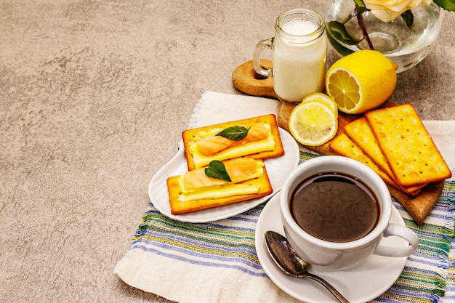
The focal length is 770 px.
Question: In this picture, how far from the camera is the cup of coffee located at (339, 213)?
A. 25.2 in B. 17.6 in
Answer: A

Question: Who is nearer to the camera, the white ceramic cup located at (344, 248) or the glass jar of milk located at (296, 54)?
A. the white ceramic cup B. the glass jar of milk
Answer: A

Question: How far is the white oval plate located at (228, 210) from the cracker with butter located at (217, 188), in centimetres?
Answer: 2.3 cm

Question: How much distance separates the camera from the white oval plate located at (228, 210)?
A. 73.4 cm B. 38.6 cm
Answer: A

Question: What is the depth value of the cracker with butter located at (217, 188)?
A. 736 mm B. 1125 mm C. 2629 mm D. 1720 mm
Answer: A

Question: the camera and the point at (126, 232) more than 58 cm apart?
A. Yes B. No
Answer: A

